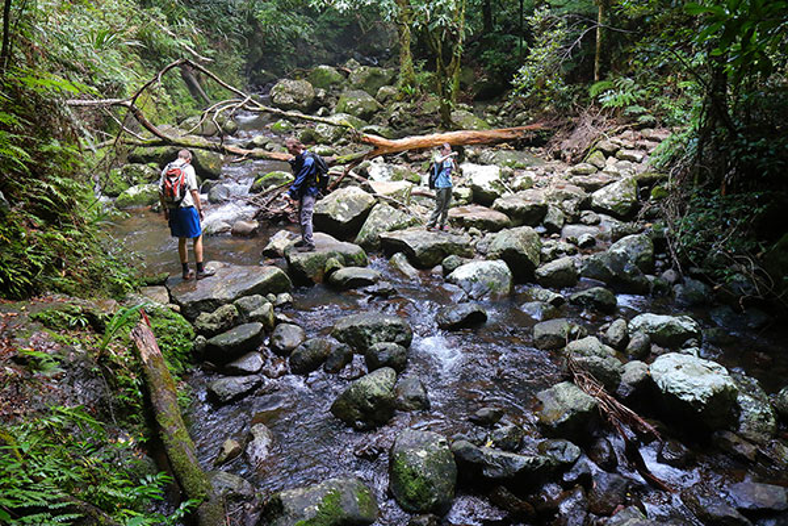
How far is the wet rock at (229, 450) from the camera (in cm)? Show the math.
Opposite edges: (214, 465), (242, 446)
Real span ≈ 30.0 cm
Apparent span = √((242 - 214)² + (465 - 446)²) = 34 px
Focal length ≈ 410 px
Depth = focal length · real span / apparent span = 410 · 30.0 / 34 = 361.8 cm
